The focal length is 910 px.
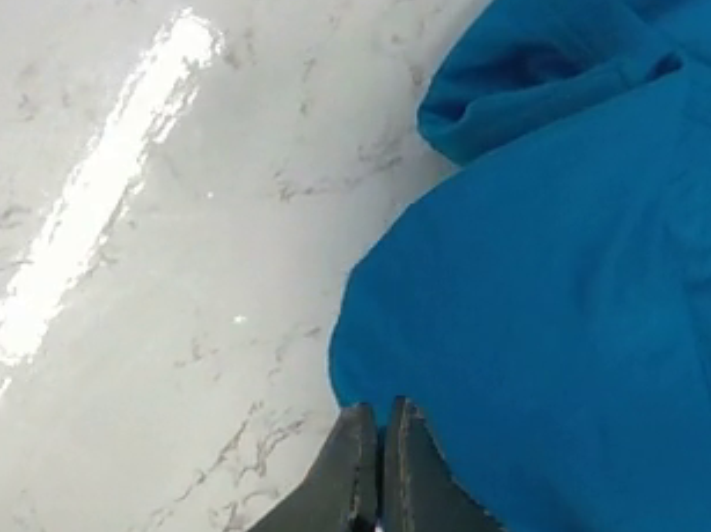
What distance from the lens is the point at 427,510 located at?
10.0cm

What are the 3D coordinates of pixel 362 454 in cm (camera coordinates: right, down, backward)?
(0.1, 2.5, -12.1)

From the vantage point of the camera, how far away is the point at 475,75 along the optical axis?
0.841 feet

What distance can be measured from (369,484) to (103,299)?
17.1cm

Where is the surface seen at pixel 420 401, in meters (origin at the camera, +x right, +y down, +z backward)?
(0.018, 0.037, -0.243)

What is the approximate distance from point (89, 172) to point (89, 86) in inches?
0.91

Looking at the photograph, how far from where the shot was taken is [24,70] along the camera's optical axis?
25.1 centimetres

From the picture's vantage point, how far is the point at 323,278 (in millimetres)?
266

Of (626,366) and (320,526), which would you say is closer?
(320,526)

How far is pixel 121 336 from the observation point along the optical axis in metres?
0.265

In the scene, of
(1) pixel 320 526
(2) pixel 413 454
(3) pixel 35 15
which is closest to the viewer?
(1) pixel 320 526

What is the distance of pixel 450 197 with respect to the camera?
0.792 ft

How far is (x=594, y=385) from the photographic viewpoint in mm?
256

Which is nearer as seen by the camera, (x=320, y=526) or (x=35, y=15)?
(x=320, y=526)

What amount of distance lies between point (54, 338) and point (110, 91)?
0.072 meters

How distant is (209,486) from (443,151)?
0.402ft

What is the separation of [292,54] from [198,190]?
46 mm

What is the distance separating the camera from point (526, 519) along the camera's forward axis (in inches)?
9.93

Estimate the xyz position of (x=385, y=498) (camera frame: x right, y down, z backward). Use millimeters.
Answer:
(4, 28, -106)

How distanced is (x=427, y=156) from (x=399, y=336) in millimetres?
56

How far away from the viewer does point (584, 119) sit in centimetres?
24.9

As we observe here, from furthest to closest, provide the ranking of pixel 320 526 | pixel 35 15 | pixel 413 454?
pixel 35 15
pixel 413 454
pixel 320 526

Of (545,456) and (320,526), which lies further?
(545,456)
